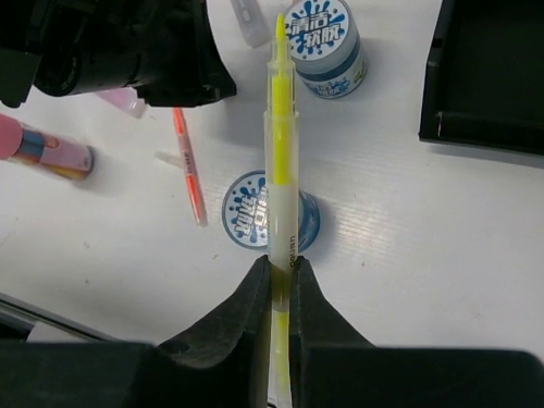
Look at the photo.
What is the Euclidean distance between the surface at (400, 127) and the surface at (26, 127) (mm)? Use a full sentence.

The vector from the surface at (400, 127) to the surface at (26, 127) has a length of 359 mm.

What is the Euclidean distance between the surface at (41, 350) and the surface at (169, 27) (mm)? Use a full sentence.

The vector from the surface at (41, 350) to the surface at (169, 27) has a length of 318 mm.

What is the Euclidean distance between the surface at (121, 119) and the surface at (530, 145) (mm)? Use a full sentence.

The vector from the surface at (121, 119) to the surface at (530, 145) has a length of 415 mm.

